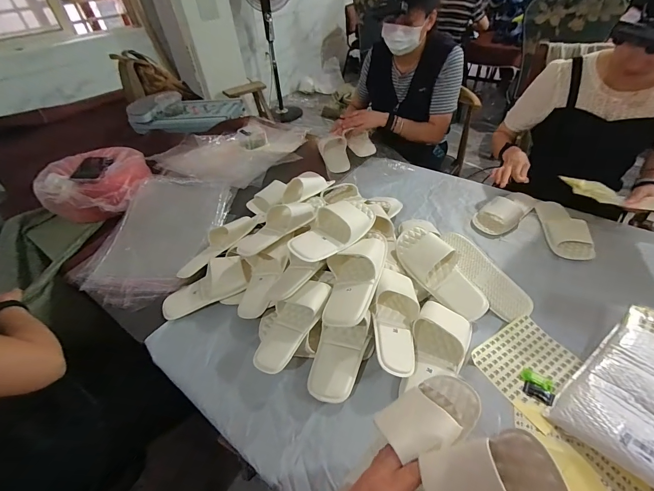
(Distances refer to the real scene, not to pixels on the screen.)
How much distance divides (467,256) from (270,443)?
538 mm

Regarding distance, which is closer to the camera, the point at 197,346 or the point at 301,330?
the point at 301,330

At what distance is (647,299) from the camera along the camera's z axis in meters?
0.655

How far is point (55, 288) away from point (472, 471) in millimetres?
1049

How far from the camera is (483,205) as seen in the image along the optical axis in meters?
0.904

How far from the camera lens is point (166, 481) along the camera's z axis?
41.83 inches

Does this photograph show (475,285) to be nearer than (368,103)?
Yes

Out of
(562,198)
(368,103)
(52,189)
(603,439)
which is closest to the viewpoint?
(603,439)

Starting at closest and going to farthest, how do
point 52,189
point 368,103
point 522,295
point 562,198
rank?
1. point 522,295
2. point 52,189
3. point 562,198
4. point 368,103

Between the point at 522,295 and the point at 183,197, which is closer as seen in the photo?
the point at 522,295

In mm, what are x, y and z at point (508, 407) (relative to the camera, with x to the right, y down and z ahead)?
(307, 274, 527)

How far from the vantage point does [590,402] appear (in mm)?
501

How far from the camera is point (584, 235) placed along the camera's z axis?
0.755 m

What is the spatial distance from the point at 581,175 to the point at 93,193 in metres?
1.527

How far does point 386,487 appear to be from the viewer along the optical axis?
32.1cm

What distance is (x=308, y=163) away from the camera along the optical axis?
3.989 ft

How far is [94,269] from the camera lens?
32.94 inches

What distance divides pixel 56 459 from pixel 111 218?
651mm

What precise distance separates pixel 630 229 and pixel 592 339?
1.401 feet

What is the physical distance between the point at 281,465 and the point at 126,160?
1.024 metres

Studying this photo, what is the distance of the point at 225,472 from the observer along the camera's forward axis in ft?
3.683

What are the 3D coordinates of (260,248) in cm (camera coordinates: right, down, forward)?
(-14.9, 0.6, 69.7)

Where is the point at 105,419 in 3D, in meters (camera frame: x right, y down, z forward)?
(-0.467, 0.365, 0.655)
